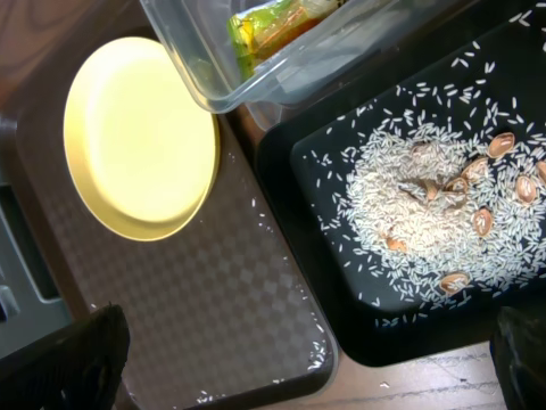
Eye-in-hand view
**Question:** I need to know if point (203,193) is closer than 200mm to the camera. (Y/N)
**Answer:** N

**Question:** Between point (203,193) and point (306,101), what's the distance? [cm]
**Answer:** 12.8cm

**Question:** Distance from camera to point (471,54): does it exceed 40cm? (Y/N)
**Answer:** N

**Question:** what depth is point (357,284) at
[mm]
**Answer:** 293mm

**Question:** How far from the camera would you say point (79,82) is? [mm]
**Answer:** 374mm

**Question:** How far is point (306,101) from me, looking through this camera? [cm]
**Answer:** 28.6cm

